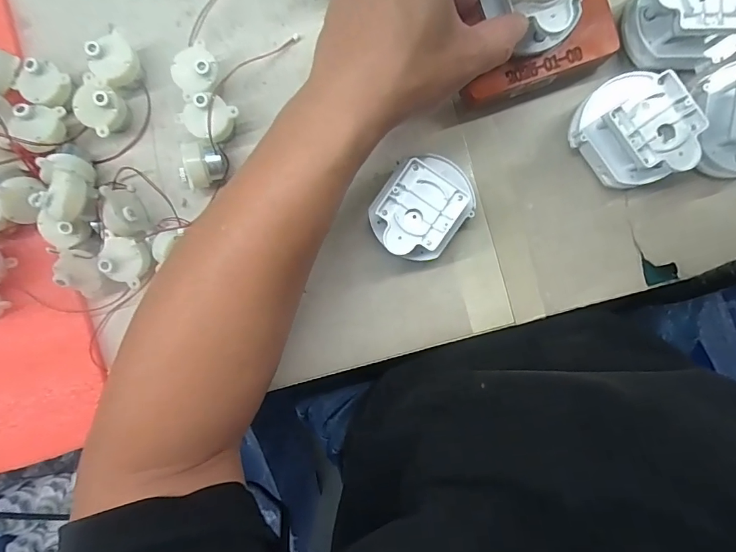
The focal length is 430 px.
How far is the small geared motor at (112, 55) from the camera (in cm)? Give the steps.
Edges: (103, 36), (126, 86)
Actual span ≈ 3.9 cm
Span in pixels = √((126 − 103)² + (86 − 36)²) = 55 px
Distance from the camera = focal length × actual span ÷ span in pixels = 430 × 3.9 ÷ 55 = 30.5 cm
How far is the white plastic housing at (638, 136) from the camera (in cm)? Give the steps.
Edges: (569, 128), (707, 128)
Actual span ≈ 9.0 cm
Span in pixels = 707 − 569 = 138 px
Distance from the camera = focal length × actual span ÷ span in pixels = 430 × 9.0 ÷ 138 = 28.0 cm
